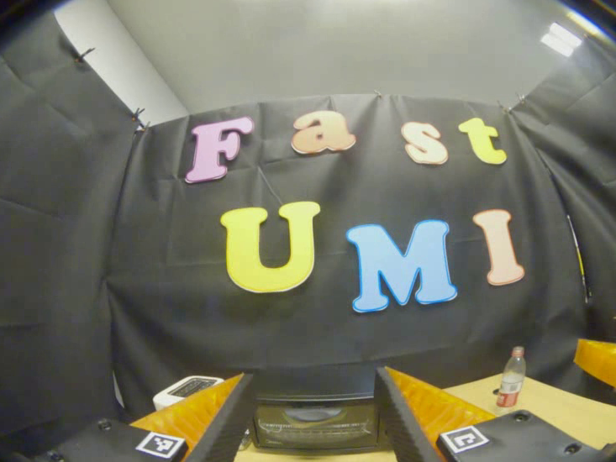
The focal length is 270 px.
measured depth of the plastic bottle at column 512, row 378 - 0.403 metres
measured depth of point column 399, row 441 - 0.071 metres
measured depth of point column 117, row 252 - 0.923 metres
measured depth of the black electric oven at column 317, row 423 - 0.457 metres
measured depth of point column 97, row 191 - 0.873 metres
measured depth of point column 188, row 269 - 0.910 metres
